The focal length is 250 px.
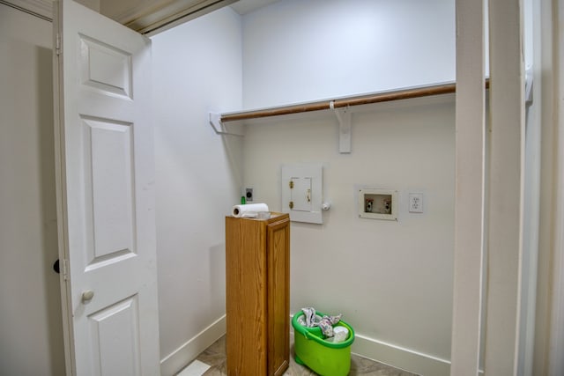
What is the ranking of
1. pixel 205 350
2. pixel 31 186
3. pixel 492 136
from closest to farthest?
pixel 492 136, pixel 31 186, pixel 205 350

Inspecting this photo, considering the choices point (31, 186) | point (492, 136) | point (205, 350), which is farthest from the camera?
point (205, 350)

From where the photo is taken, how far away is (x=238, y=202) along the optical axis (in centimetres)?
235

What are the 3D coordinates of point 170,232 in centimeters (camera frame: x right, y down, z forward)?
(-76, 31, 169)

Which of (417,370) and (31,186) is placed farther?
(417,370)

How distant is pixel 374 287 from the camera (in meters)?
1.83

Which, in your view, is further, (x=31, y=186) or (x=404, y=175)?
(x=404, y=175)

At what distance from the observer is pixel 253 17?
2.25 m

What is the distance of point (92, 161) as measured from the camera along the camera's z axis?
1.01 m

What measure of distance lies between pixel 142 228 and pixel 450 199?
5.93 ft

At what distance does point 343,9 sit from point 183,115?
1.44 m

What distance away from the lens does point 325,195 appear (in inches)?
78.0

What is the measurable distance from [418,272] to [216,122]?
1.86 m

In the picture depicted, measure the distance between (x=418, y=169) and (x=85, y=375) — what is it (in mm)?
2029

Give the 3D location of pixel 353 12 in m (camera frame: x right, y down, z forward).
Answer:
(0.53, -1.30, 1.84)

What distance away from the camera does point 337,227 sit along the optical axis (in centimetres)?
194

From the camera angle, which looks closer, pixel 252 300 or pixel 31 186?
pixel 31 186

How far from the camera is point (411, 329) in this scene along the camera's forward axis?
172cm

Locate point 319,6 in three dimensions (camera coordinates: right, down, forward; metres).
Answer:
(0.29, -1.43, 1.95)

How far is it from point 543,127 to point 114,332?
162 cm

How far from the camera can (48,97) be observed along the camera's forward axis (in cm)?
112

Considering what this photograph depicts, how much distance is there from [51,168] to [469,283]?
5.22ft

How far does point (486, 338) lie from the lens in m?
0.47
